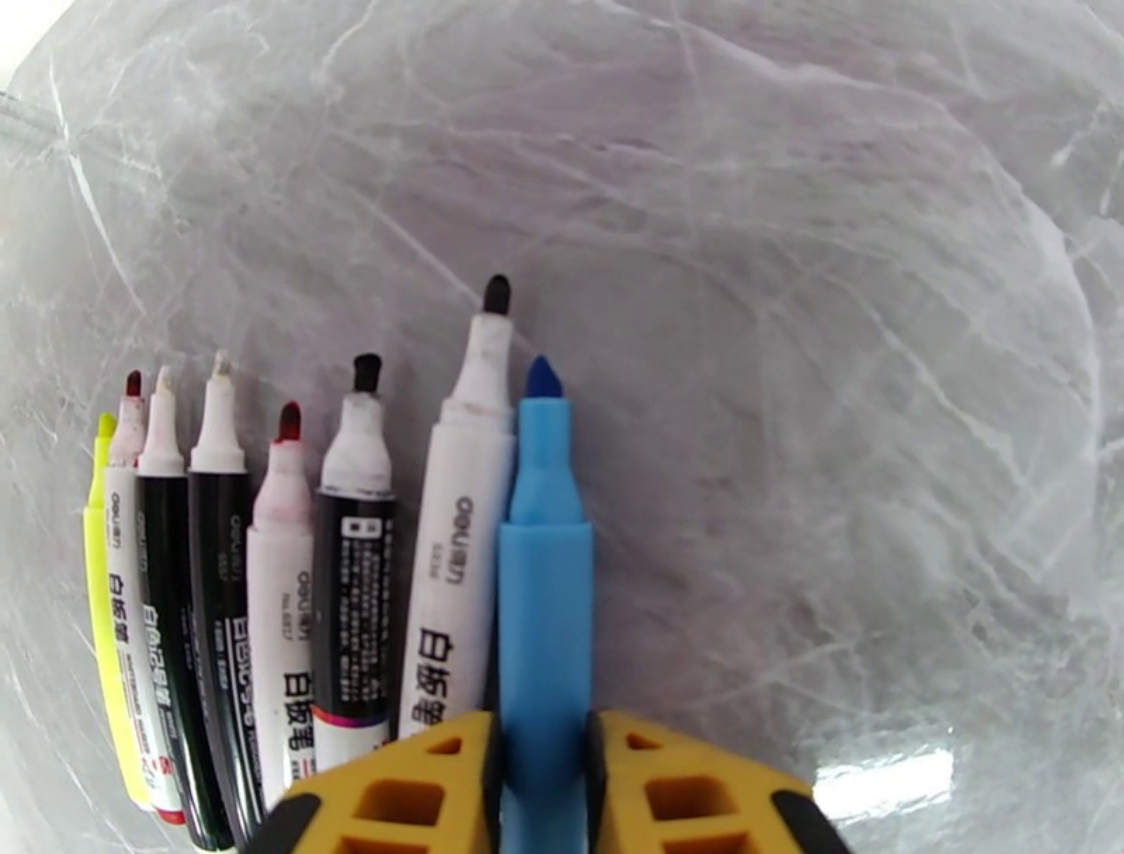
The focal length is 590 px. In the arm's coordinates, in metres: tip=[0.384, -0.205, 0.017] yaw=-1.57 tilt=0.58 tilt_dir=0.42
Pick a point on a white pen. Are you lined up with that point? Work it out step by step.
White pen: pixel (469, 464)
Spot straight below the gripper: (562, 730)
Error right in the image ~ -0.015 m
Error up in the image ~ 0.045 m
Image right, in the arm's axes = (cos(yaw), sin(yaw)) = (cos(-1.57), sin(-1.57)) = (0.001, -1.000)
Image up, in the arm's axes = (-sin(yaw), cos(yaw)) = (1.000, 0.001)
Move = error right * image right + error up * image up = -0.015 * (0.001, -1.000) + 0.045 * (1.000, 0.001) = (0.045, 0.015) m
New position = tip + move = (0.384, -0.205) + (0.045, 0.015) = (0.429, -0.190) m
Length of the move = sqrt(0.045**2 + 0.015**2) = 0.047 m
Lined up (within 0.02 m)? 0.047 >= 0.02, so no
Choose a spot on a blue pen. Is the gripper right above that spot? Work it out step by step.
Blue pen: pixel (548, 535)
Spot straight below the gripper: (562, 730)
Error right in the image ~ -0.001 m
Error up in the image ~ 0.035 m
Image right, in the arm's axes = (cos(yaw), sin(yaw)) = (cos(-1.57), sin(-1.57)) = (0.001, -1.000)
Image up, in the arm's axes = (-sin(yaw), cos(yaw)) = (1.000, 0.001)
Move = error right * image right + error up * image up = -0.001 * (0.001, -1.000) + 0.035 * (1.000, 0.001) = (0.035, 0.001) m
New position = tip + move = (0.384, -0.205) + (0.035, 0.001) = (0.419, -0.204) m
Length of the move = sqrt(0.035**2 + 0.001**2) = 0.035 m
Lined up (within 0.02 m)? 0.035 >= 0.02, so no
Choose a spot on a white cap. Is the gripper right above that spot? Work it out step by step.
White cap: pixel (162, 461)
Spot straight below the gripper: (562, 730)
Error right in the image ~ -0.097 m
Error up in the image ~ 0.045 m
Image right, in the arm's axes = (cos(yaw), sin(yaw)) = (cos(-1.57), sin(-1.57)) = (0.001, -1.000)
Image up, in the arm's axes = (-sin(yaw), cos(yaw)) = (1.000, 0.001)
Move = error right * image right + error up * image up = -0.097 * (0.001, -1.000) + 0.045 * (1.000, 0.001) = (0.045, 0.097) m
New position = tip + move = (0.384, -0.205) + (0.045, 0.097) = (0.429, -0.108) m
Length of the move = sqrt(0.045**2 + 0.097**2) = 0.107 m
Lined up (within 0.02 m)? 0.107 >= 0.02, so no
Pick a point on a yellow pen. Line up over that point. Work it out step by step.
Yellow pen: pixel (96, 504)
Spot straight below the gripper: (562, 730)
Error right in the image ~ -0.129 m
Error up in the image ~ 0.033 m
Image right, in the arm's axes = (cos(yaw), sin(yaw)) = (cos(-1.57), sin(-1.57)) = (0.001, -1.000)
Image up, in the arm's axes = (-sin(yaw), cos(yaw)) = (1.000, 0.001)
Move = error right * image right + error up * image up = -0.129 * (0.001, -1.000) + 0.033 * (1.000, 0.001) = (0.033, 0.129) m
New position = tip + move = (0.384, -0.205) + (0.033, 0.129) = (0.417, -0.076) m
Length of the move = sqrt(0.033**2 + 0.129**2) = 0.133 m
Already lined up (within 0.02 m)? 0.133 >= 0.02, so no
